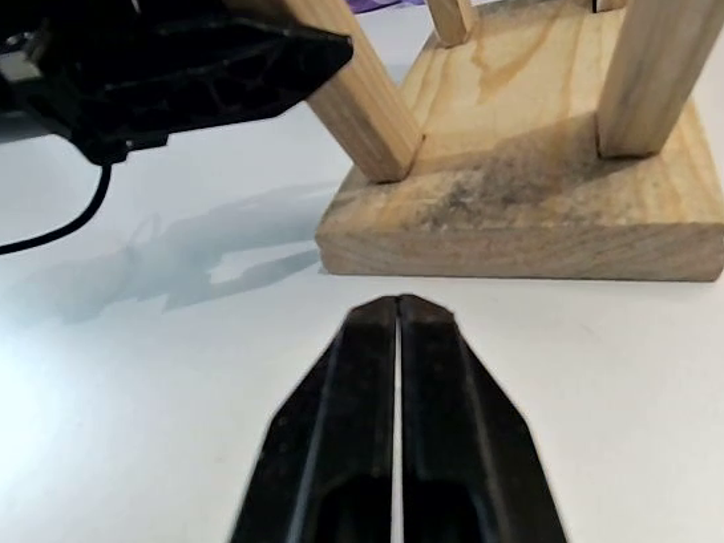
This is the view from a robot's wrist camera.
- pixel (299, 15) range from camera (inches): 5
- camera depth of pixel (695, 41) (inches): 4
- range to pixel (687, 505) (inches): 3
